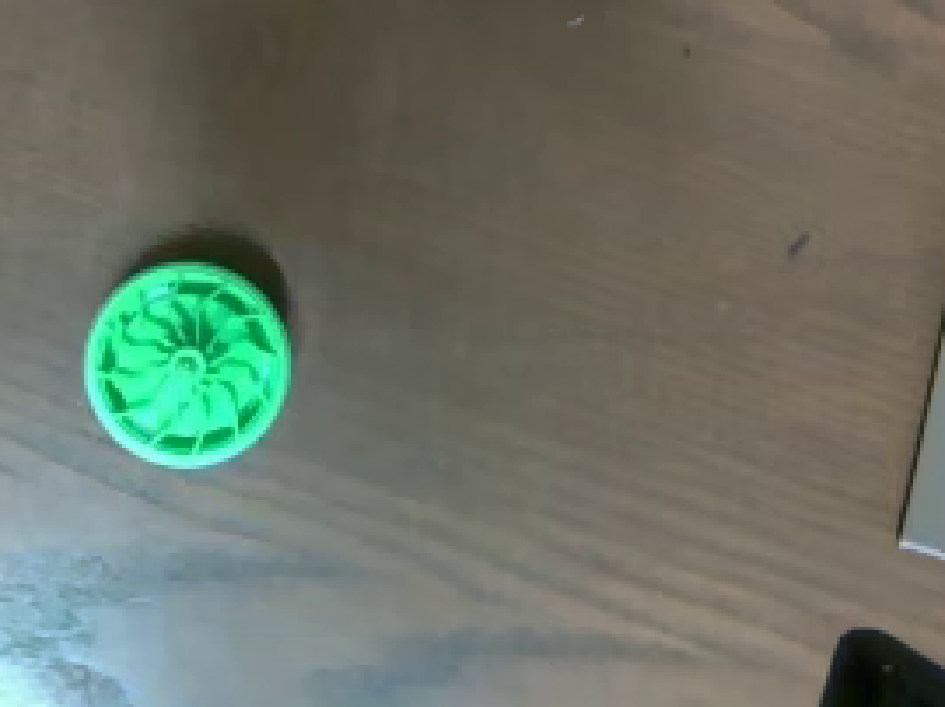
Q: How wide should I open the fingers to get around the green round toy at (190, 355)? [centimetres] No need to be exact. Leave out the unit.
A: 5
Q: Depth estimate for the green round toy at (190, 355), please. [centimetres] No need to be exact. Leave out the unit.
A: 29
